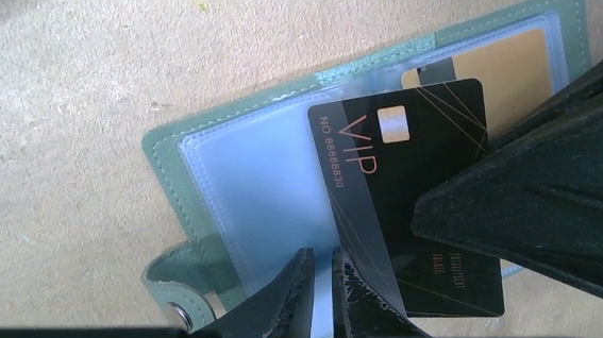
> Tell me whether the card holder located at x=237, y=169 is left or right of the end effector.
Left.
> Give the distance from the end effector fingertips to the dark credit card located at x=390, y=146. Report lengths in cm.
Approximately 4.6 centimetres.
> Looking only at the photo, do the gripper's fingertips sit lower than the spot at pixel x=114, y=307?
No.
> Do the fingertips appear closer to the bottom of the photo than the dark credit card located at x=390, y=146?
Yes.
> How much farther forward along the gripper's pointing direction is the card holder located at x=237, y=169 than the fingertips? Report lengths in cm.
Approximately 1.7 centimetres.
